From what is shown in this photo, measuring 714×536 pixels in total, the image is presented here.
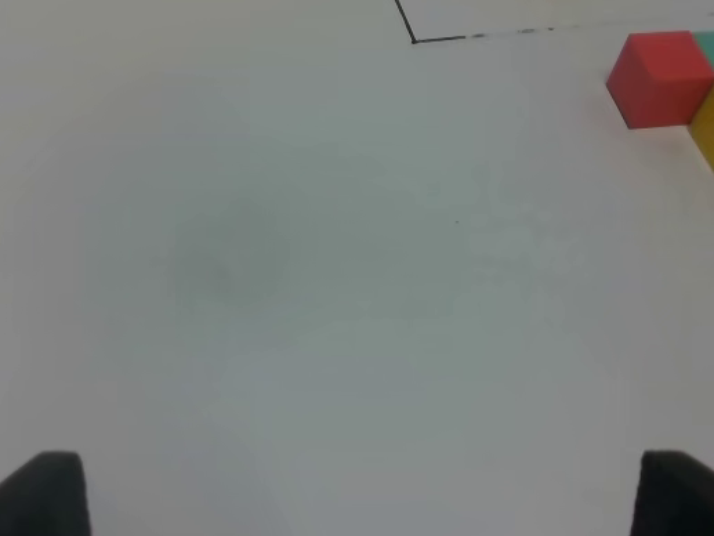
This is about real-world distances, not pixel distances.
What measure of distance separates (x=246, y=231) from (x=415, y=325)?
0.10 meters

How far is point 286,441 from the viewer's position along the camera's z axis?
357 millimetres

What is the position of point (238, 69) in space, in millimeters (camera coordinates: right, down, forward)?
(-68, -114, 483)

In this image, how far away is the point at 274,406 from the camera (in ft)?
1.20

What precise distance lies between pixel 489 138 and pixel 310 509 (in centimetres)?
23.2

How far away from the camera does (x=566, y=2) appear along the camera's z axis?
0.54 m

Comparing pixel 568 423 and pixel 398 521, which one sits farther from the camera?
pixel 568 423

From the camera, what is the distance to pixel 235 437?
1.166 feet

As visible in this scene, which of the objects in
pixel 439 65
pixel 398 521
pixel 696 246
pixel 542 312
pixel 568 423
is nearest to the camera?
pixel 398 521

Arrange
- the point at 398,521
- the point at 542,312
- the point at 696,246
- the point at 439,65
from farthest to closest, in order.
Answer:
the point at 439,65, the point at 696,246, the point at 542,312, the point at 398,521

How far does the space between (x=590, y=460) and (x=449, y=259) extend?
0.381 feet

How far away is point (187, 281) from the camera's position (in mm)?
399

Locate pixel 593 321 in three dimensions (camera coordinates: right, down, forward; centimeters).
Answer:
(11.3, 2.5, 40.6)

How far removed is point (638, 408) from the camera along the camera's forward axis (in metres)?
0.38

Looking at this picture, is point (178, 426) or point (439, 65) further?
point (439, 65)

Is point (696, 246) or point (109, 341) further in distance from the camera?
point (696, 246)

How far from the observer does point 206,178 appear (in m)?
0.43

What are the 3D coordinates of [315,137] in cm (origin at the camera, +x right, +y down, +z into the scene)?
(-2.3, -7.1, 45.9)

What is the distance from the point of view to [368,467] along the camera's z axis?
35.3 cm

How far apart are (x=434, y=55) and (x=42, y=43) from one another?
228mm

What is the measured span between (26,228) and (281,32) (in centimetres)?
19.3

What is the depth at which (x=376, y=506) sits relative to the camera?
344mm
